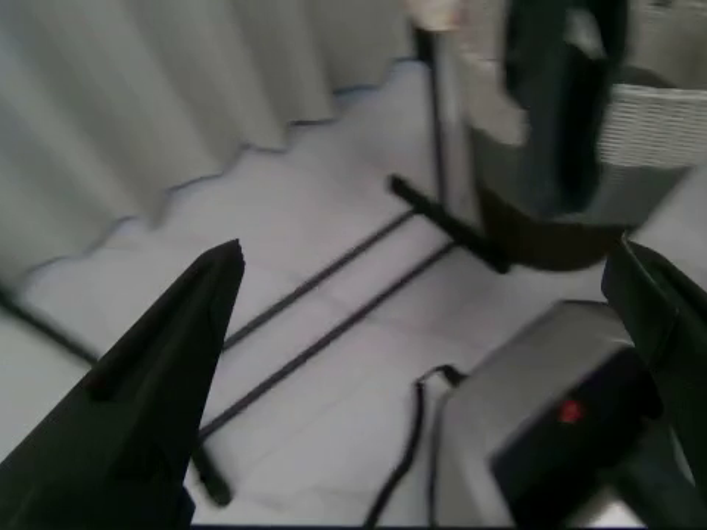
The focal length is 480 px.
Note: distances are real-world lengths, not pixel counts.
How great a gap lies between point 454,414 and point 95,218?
1091 millimetres

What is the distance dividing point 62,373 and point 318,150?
84.9 centimetres

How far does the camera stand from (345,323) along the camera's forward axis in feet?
3.386

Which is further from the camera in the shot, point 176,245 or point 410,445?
point 176,245

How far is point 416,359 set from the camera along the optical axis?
955mm

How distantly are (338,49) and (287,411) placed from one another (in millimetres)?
1031

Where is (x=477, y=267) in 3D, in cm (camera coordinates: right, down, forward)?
(28.1, 0.5, 105.9)

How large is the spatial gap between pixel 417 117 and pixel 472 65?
697mm

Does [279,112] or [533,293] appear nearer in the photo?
[533,293]

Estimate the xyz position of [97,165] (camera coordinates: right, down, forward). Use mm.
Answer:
(-606, -237, 1175)

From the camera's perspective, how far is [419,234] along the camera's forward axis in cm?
114.0

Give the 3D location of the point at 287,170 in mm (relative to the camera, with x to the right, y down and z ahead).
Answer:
(-184, -270, 1379)

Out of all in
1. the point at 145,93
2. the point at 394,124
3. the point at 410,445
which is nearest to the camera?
the point at 410,445

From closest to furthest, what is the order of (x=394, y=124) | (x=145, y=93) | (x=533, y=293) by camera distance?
(x=533, y=293), (x=145, y=93), (x=394, y=124)

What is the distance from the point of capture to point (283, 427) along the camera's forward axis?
923mm

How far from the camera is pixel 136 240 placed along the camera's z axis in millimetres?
1317

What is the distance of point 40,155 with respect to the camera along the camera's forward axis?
1.126m

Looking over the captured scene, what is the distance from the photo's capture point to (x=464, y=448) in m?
0.589

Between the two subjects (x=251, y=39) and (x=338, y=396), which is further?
(x=251, y=39)

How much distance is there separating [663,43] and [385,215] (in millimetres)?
672

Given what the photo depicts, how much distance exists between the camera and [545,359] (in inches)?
25.00

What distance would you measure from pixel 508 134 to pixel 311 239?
58.5 centimetres

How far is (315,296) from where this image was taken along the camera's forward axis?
3.588ft
